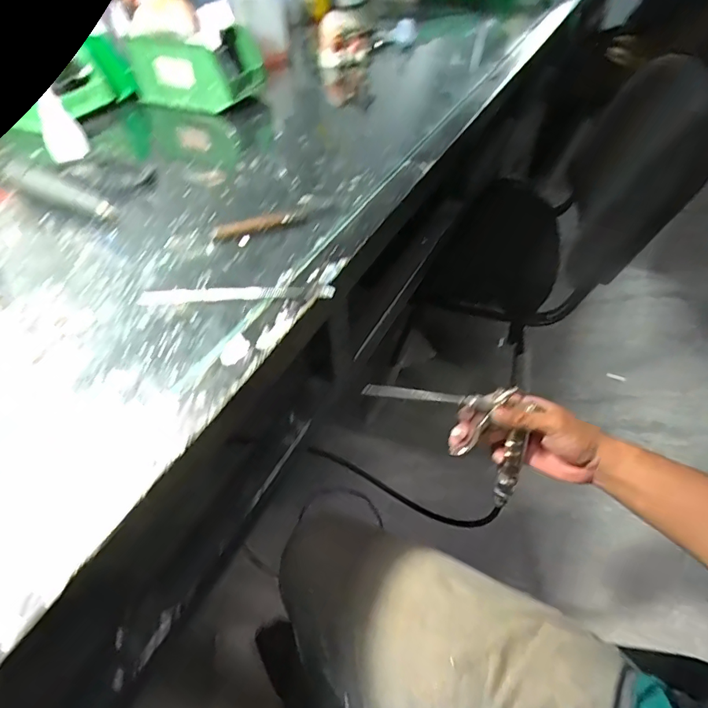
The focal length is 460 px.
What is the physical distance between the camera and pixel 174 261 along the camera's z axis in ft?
1.363

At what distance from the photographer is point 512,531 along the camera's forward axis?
3.345 feet

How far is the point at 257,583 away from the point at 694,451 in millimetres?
1068

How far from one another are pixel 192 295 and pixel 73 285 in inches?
4.34

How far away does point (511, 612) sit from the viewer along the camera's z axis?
0.415 metres

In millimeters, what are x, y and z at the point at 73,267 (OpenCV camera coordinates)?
(-250, -77, 408)

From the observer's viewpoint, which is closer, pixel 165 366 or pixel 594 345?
pixel 165 366

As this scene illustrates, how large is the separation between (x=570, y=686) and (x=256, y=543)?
2.504 feet

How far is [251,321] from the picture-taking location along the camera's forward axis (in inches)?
14.23

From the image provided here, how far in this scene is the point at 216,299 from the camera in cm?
37.2

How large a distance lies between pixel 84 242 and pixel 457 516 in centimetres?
97.2

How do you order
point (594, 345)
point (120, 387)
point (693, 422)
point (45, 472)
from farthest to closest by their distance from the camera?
point (594, 345) > point (693, 422) > point (120, 387) > point (45, 472)

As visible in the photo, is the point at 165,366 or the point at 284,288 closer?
the point at 165,366

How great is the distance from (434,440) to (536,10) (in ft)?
4.449

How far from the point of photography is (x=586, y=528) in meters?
0.960

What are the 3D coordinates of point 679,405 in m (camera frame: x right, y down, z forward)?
(0.853, 0.136, 1.201)

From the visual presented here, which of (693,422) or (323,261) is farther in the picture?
(693,422)

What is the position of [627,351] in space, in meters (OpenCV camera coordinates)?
(0.790, -0.008, 1.325)

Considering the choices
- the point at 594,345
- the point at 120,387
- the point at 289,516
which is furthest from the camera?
the point at 594,345

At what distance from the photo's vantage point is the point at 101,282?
394 mm

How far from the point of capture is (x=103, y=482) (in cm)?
27.6

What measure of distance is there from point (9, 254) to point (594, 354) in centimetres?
134.4

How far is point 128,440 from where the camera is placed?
11.61 inches
